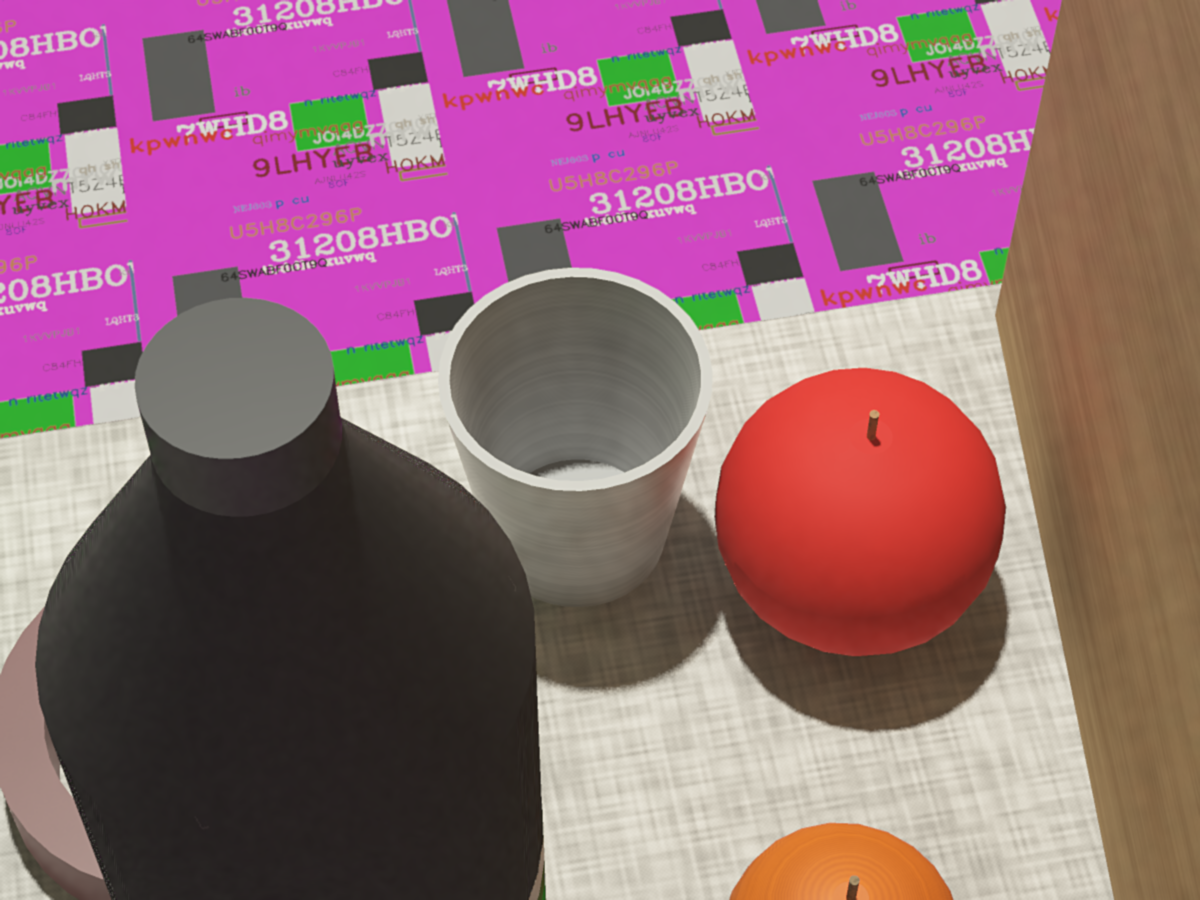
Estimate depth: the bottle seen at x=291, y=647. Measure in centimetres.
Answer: about 40.8 centimetres
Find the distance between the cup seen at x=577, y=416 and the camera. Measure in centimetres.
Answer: about 73.6 centimetres
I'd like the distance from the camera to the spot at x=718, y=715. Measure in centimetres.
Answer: about 70.6 centimetres
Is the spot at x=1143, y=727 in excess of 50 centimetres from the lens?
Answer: yes
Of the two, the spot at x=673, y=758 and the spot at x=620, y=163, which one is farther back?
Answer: the spot at x=620, y=163
